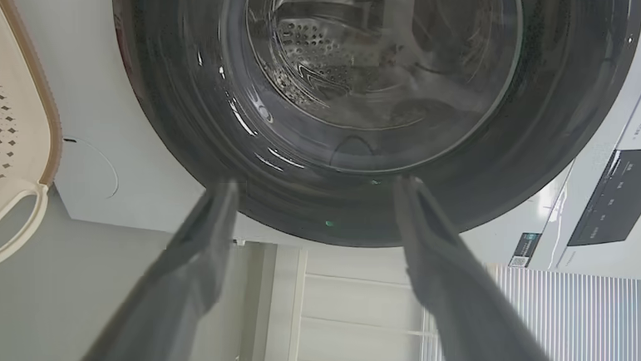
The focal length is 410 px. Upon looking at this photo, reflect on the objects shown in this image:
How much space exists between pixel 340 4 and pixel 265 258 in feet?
5.198

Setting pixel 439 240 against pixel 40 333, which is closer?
pixel 439 240

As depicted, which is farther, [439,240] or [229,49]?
[229,49]

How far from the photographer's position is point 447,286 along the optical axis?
0.075 m

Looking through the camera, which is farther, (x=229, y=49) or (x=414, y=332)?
(x=414, y=332)

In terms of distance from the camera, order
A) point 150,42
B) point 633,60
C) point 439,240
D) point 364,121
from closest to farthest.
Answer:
point 439,240, point 633,60, point 150,42, point 364,121

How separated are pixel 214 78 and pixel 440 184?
0.287m

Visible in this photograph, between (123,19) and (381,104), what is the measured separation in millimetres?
293

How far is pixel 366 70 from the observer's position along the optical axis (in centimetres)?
47.1

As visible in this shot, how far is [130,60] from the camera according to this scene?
42.9 centimetres

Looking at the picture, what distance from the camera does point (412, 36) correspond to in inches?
17.17

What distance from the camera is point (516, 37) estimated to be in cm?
39.4

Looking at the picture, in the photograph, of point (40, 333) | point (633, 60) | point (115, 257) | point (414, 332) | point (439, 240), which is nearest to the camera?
point (439, 240)

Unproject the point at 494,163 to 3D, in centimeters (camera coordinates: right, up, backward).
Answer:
(19.2, 1.9, -45.2)

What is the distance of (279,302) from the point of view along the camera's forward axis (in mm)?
1829

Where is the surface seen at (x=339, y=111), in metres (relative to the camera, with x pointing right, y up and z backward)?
(0.023, 0.087, -0.506)

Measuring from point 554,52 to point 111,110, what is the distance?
51.0 cm

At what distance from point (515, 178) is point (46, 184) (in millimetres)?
516

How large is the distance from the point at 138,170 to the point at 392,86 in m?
0.368

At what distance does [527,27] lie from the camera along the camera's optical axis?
382mm

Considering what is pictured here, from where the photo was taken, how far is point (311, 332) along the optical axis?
176.4 cm

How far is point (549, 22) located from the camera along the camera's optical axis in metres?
0.366

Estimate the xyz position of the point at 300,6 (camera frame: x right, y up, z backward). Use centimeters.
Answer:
(-2.3, 19.2, -44.1)
